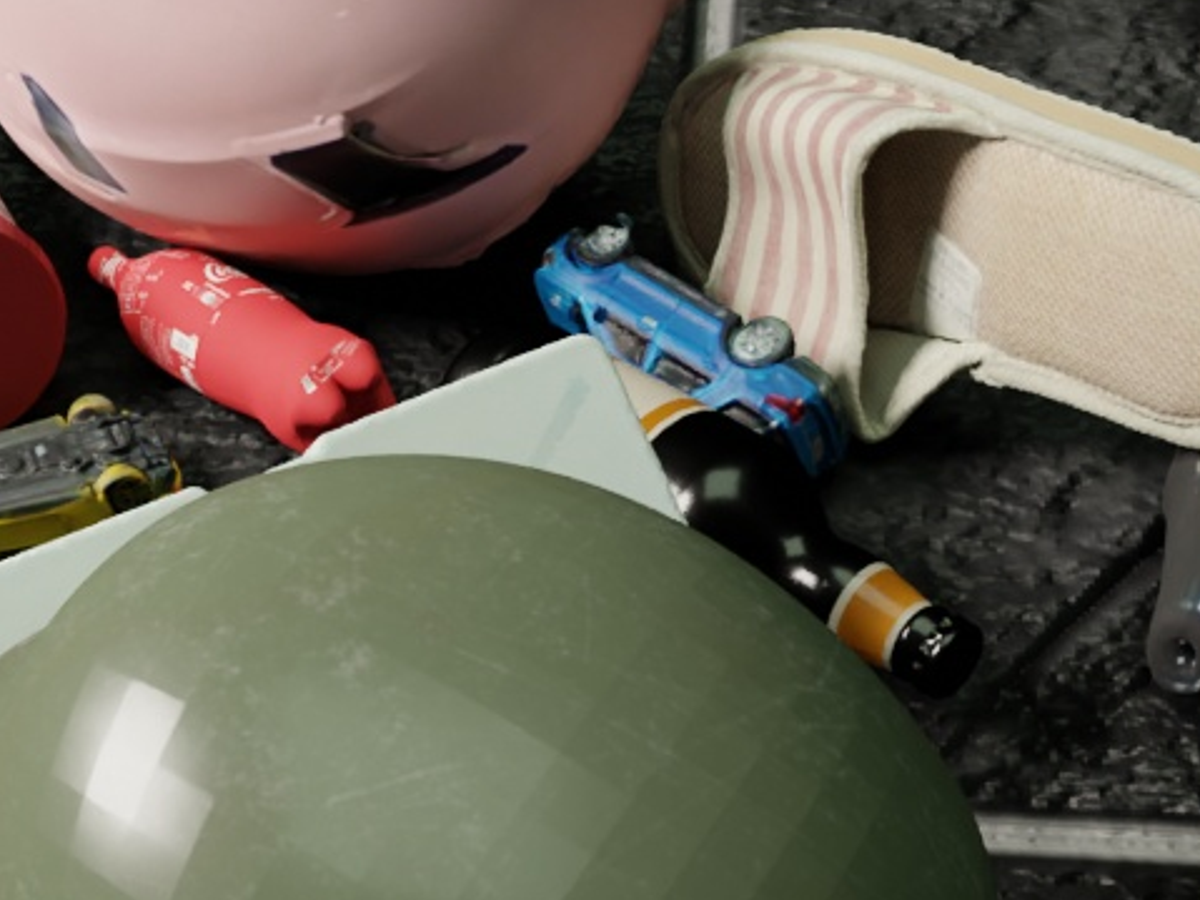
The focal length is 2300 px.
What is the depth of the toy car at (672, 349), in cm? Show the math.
Edge pixels: (541, 259), (848, 436)
Actual size ~ 11.3 cm
Size in pixels = sqrt((848 - 541)**2 + (436 - 259)**2) = 354 px
Depth = focal length * actual size / size in pixels = 2300 * 11.3 / 354 = 73.4 cm
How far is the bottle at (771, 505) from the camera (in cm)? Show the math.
Edge pixels: (602, 357), (981, 653)
Actual size ~ 13.9 cm
Size in pixels = sqrt((981 - 602)**2 + (653 - 357)**2) = 481 px
Depth = focal length * actual size / size in pixels = 2300 * 13.9 / 481 = 66.5 cm
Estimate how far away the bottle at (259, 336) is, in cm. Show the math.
Edge pixels: (93, 251), (381, 410)
Actual size ~ 11.1 cm
Size in pixels = sqrt((381 - 93)**2 + (410 - 251)**2) = 329 px
Depth = focal length * actual size / size in pixels = 2300 * 11.1 / 329 = 77.6 cm
